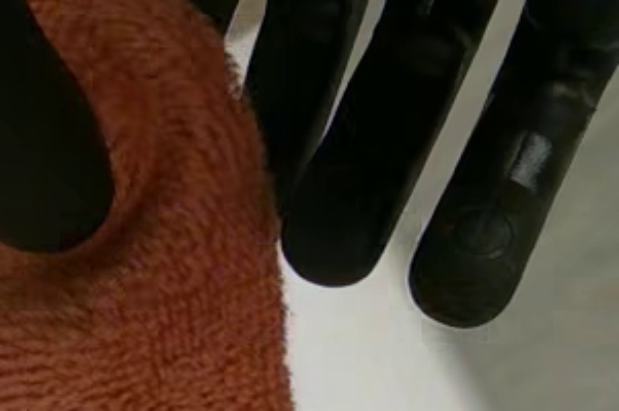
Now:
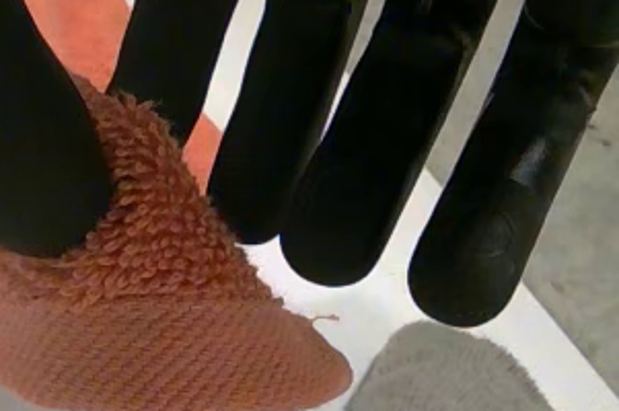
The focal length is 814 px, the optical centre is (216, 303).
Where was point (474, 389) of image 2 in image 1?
out of view
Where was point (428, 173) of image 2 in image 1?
out of view
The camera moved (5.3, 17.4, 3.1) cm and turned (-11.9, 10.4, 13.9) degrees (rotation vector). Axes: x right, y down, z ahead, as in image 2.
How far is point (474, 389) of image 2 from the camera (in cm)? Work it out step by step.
In image 1: out of view, so can't triangulate
Depth ≈ 29.1 cm
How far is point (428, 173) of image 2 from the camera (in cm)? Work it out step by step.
In image 1: out of view, so can't triangulate
Depth ≈ 64.1 cm
